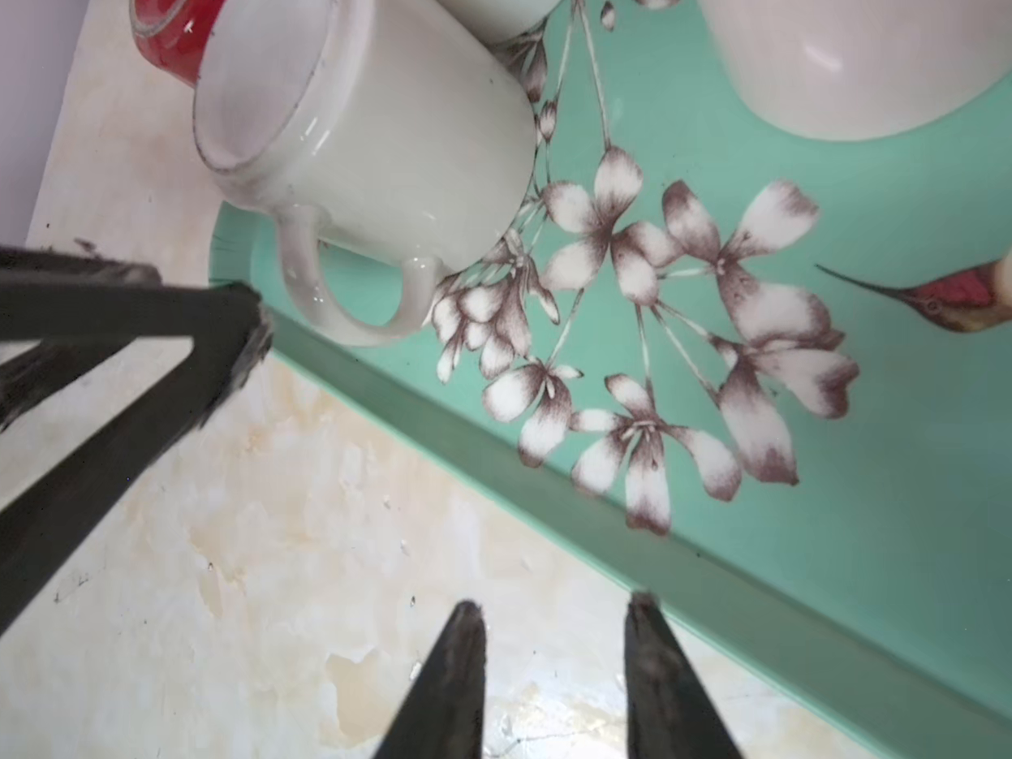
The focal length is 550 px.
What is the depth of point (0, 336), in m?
0.095
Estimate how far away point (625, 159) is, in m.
0.185
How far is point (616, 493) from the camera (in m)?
0.166
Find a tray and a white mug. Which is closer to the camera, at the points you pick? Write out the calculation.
Tray: at (1007, 536), depth ≈ 11.7 cm
White mug: at (363, 123), depth ≈ 15.2 cm
Comparison: 11.7 < 15.2
Closer: tray
